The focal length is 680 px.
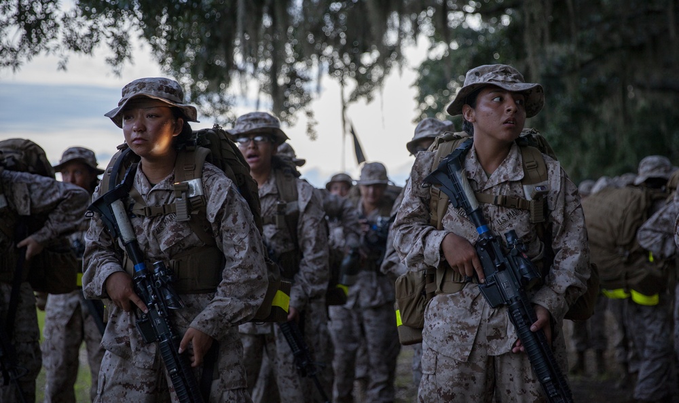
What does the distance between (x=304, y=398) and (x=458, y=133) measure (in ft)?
8.45

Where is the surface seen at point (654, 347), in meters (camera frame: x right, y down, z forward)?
(3.24, 1.50, 7.02)

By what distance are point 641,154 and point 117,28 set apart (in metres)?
13.2

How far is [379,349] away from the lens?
24.7 feet

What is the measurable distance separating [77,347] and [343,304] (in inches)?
95.3

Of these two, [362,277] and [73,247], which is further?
[362,277]

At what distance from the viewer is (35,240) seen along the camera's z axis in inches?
194

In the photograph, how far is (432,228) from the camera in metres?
3.45

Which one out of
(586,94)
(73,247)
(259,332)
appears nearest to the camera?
(259,332)

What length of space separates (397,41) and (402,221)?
5888mm

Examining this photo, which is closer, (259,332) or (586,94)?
(259,332)

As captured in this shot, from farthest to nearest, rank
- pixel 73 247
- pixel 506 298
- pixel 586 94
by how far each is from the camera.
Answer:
1. pixel 586 94
2. pixel 73 247
3. pixel 506 298

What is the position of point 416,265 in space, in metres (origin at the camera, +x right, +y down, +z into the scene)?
(0.39, 0.33, 3.48)

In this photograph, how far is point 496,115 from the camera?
3410mm

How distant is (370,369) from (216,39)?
4.22 m

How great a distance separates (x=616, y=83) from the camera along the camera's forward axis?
1312cm

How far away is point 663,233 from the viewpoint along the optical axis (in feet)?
19.7

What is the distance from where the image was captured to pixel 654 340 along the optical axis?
707cm

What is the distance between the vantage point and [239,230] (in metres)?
3.30

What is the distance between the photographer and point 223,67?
819 centimetres

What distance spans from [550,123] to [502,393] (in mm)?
12190

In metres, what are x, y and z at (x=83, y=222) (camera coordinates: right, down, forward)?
(-2.07, 0.17, 5.50)

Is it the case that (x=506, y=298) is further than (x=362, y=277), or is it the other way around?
(x=362, y=277)
